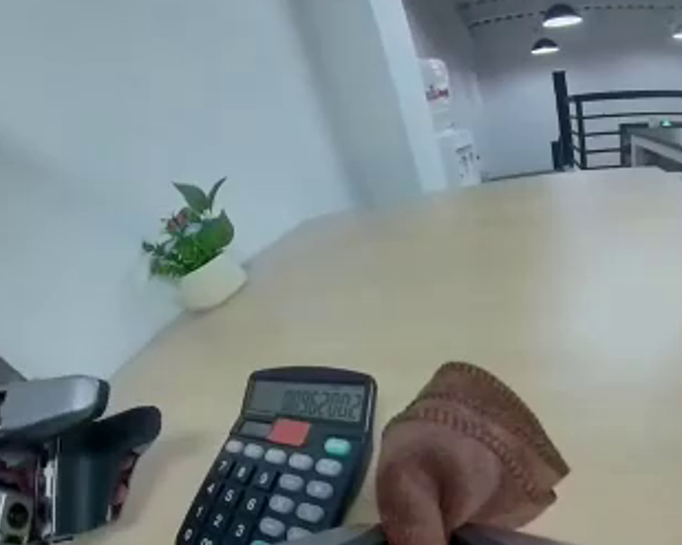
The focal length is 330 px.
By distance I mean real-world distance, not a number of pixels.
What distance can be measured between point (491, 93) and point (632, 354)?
697.9 cm

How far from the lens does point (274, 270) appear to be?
2.346 feet

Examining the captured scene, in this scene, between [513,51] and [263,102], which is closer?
[263,102]

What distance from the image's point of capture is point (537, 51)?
16.477 ft

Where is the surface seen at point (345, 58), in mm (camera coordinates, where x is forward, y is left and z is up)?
(1326, 17, 876)

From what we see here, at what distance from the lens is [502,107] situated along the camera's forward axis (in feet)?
18.83

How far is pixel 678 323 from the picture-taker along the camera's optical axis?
0.18 m

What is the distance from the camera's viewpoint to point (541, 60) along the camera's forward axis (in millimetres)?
5036

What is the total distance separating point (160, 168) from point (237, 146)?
263 mm

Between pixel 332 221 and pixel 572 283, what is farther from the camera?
pixel 332 221

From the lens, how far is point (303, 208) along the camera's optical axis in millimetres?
1170

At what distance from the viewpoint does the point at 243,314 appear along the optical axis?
0.55 m

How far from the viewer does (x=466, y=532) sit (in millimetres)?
71

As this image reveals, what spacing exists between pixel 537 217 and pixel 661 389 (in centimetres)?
40.4

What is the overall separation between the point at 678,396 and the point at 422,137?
1.63m

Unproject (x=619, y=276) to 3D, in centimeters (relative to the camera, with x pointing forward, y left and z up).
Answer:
(27.5, -28.8, 1.0)

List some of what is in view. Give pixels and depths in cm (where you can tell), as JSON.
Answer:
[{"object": "calculator", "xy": [276, 453]}, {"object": "cloth", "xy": [460, 444], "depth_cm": 8.5}]

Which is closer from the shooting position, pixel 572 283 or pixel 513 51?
pixel 572 283
